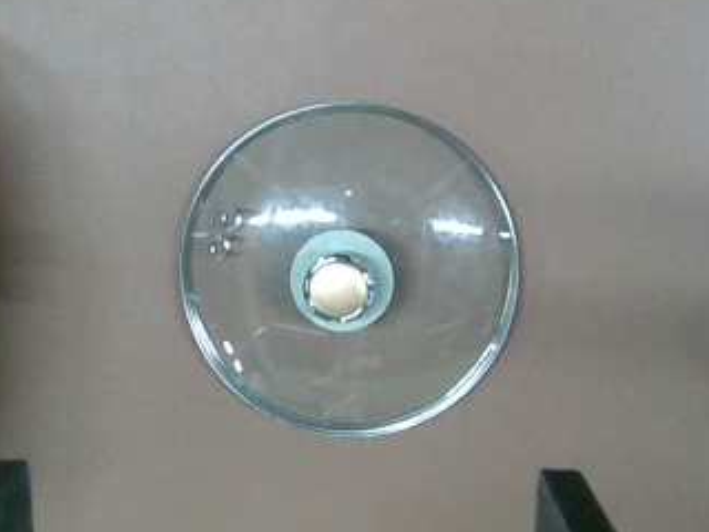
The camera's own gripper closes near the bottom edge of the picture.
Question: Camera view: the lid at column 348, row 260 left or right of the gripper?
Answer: Right

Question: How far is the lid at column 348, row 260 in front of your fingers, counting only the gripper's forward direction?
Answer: 15.8 in

